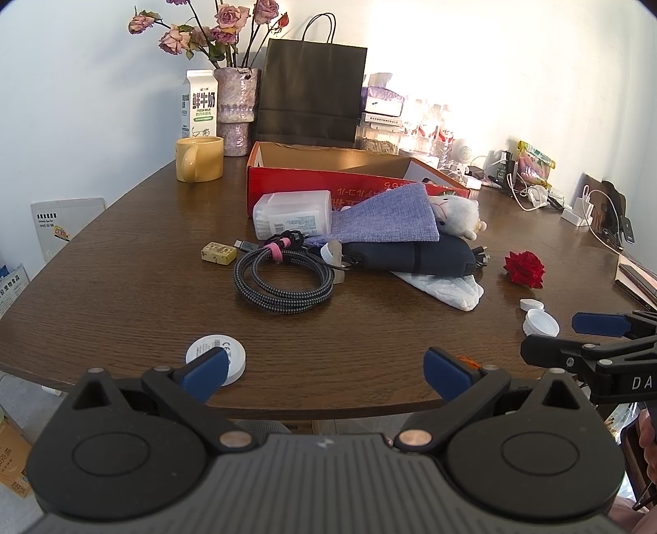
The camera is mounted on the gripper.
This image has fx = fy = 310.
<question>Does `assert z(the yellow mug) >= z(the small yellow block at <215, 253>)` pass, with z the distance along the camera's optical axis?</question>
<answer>yes</answer>
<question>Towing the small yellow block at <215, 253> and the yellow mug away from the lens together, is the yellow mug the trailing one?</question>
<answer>no</answer>
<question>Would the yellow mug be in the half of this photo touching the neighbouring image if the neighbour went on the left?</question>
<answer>yes</answer>
